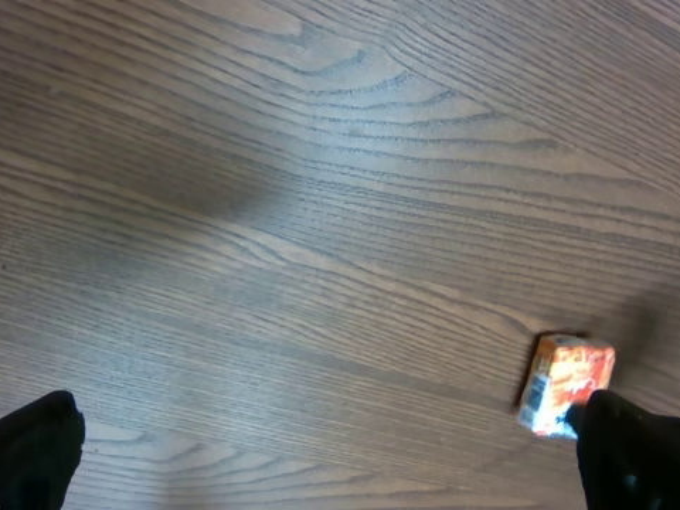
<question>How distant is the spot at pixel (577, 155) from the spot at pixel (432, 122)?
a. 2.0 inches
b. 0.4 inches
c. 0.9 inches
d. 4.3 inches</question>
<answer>d</answer>
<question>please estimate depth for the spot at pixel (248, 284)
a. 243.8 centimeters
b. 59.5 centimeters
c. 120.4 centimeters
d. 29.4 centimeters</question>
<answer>d</answer>
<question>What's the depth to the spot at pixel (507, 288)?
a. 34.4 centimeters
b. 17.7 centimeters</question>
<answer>a</answer>
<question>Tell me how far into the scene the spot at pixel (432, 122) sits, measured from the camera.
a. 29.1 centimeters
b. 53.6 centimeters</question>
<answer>a</answer>
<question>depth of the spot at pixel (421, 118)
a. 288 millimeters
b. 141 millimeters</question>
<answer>a</answer>
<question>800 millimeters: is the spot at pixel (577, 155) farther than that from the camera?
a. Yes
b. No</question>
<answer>b</answer>
